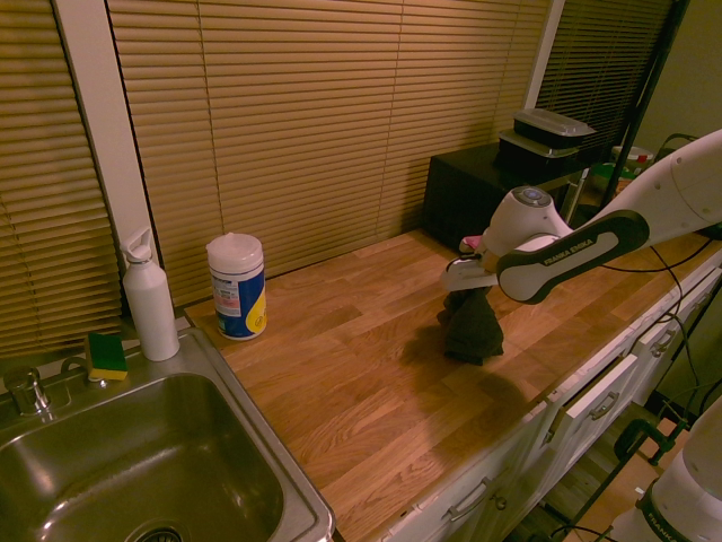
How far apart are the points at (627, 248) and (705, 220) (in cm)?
9.2
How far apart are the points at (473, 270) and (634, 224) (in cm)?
34.0
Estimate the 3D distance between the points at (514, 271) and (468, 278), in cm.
19.0
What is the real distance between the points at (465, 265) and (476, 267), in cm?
2.3
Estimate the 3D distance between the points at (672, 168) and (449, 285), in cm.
43.9
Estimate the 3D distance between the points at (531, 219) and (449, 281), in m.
0.212
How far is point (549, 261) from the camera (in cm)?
69.3
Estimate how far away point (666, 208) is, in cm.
58.4
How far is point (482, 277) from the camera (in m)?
0.935
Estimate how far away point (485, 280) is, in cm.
94.7
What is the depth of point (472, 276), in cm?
92.2
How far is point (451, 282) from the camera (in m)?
0.917
